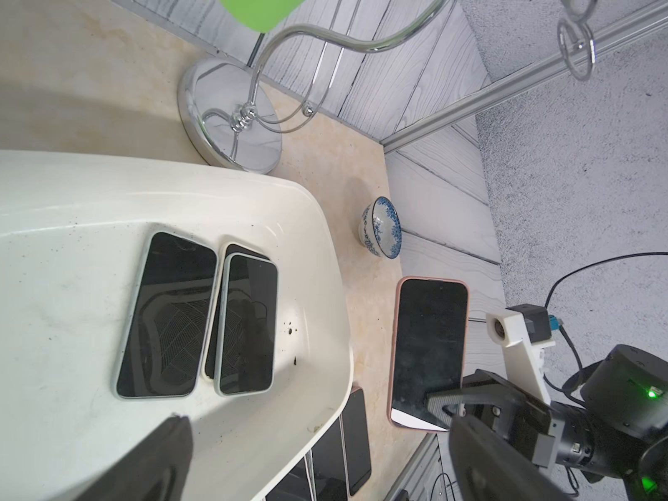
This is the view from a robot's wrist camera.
Q: The gripper needs to line up with the phone @ (429, 336); what side-to-side move does that take, in millimetres? Use signs: + is left.
A: -108
Q: depth of the phone @ (429, 336)
I need it in millimetres.
A: 254
